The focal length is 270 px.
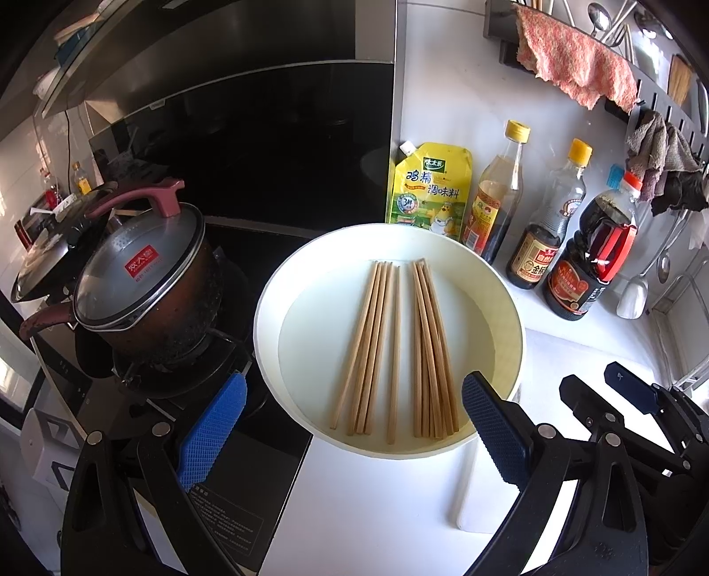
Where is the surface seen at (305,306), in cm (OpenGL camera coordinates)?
(-6.2, -1.2, -33.9)

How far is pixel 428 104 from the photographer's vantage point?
319mm

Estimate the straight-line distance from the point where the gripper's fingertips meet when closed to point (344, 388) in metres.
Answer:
0.15

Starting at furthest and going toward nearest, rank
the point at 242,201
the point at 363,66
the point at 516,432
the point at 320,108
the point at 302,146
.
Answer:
the point at 242,201 → the point at 302,146 → the point at 320,108 → the point at 363,66 → the point at 516,432

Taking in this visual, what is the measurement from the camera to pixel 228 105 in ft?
1.02

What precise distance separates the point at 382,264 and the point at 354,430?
229mm

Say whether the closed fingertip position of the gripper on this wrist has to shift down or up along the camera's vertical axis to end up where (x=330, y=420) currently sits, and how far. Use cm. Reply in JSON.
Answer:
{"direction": "down", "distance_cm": 8.8}

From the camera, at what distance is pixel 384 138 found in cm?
30.8

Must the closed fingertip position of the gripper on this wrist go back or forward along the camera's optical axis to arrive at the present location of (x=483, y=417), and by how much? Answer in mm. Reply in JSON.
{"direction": "back", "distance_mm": 44}

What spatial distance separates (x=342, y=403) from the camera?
0.26 m

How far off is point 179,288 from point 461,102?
428 millimetres

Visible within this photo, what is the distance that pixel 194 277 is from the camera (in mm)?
232

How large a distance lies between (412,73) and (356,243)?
274mm

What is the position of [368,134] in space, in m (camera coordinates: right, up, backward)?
(0.017, 0.211, -0.309)

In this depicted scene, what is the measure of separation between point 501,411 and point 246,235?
19.58 inches

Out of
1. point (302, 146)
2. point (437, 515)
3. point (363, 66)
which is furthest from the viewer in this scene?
point (302, 146)

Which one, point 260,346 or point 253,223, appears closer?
point 260,346

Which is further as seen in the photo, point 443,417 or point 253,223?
point 253,223

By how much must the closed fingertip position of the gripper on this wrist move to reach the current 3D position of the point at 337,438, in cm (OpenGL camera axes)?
(-1.6, -10.2, -10.6)

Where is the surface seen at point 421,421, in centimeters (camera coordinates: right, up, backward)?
(6.6, -12.5, -24.6)

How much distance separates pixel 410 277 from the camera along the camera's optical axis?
1.217ft

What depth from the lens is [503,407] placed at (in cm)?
7.9

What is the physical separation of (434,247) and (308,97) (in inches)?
10.59

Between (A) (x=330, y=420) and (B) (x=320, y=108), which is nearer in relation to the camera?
(A) (x=330, y=420)

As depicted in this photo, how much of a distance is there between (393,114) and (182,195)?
47.2cm

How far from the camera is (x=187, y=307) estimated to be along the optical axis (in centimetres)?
23.1

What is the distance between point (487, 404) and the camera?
8.6 centimetres
